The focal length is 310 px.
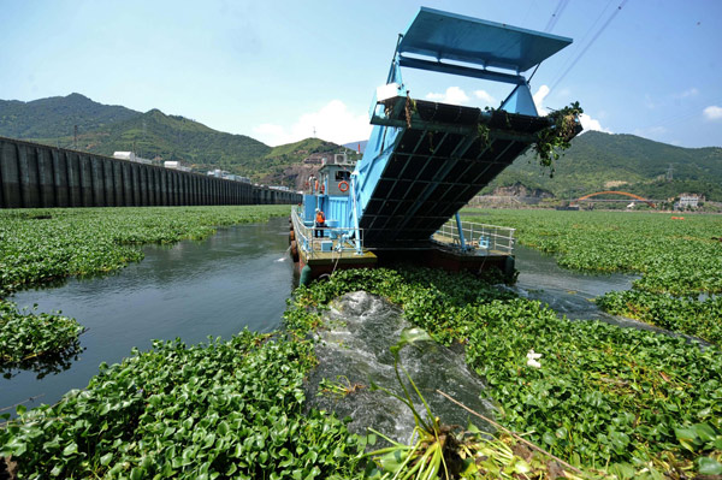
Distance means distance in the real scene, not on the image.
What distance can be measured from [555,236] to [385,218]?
26.8 metres

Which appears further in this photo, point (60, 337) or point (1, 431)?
point (60, 337)

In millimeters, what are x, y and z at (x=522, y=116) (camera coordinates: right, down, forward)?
(4813, -3686, 9188)

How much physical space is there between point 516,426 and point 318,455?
2982 mm

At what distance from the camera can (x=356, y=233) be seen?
13.6 meters

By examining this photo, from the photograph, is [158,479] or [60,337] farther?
[60,337]

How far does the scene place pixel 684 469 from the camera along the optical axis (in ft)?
10.7

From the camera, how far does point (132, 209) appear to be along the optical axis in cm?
4744

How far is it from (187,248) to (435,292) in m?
19.2

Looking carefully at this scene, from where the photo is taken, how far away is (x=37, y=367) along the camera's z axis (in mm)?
6984

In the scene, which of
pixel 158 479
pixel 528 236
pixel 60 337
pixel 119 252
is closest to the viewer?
pixel 158 479

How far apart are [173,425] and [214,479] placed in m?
1.32

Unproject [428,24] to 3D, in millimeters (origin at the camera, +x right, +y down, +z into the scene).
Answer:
(1938, -6138, 8805)

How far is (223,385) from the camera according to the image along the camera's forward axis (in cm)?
519

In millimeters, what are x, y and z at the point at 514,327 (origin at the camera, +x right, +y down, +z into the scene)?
(4097, 2346, 8250)

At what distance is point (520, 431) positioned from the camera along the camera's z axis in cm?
452

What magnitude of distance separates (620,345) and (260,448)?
7.56 meters

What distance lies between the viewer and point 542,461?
3.33m

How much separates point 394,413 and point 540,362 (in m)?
3.17

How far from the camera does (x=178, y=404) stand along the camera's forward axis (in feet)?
14.6

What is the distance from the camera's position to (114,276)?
48.1ft

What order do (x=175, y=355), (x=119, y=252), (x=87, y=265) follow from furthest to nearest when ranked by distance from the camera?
(x=119, y=252)
(x=87, y=265)
(x=175, y=355)

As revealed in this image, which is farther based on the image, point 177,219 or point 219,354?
point 177,219
